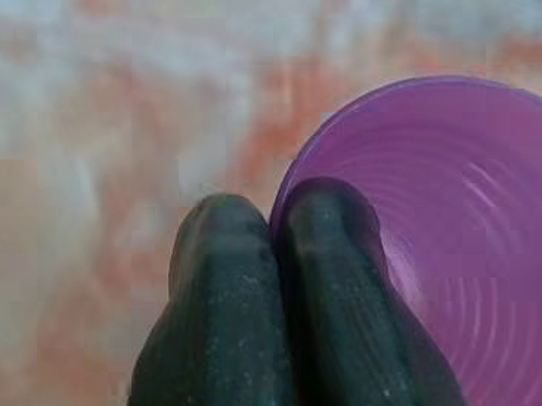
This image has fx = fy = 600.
Q: please estimate depth for the spot at (412, 56)
Tell me briefly.
A: About 395 millimeters.
Q: Given the spot at (179, 250) and the spot at (499, 136), return the one farther from the camera. Tell me briefly.
A: I think the spot at (499, 136).
Q: The spot at (520, 262) or the spot at (84, 167), which one's closer? Tell me briefly.
A: It's the spot at (520, 262).
Q: The spot at (24, 112) — depth? Tell me briefly.
A: The camera is 295 millimeters from the spot at (24, 112).
Q: Looking at this photo, what's the depth of the spot at (33, 89)? Tell me briefly.
A: It's roughly 310 millimeters from the lens.
Q: Please compute the straight-line distance between the spot at (499, 136) and the spot at (24, 112). Tell me briefly.
A: Approximately 244 millimeters.
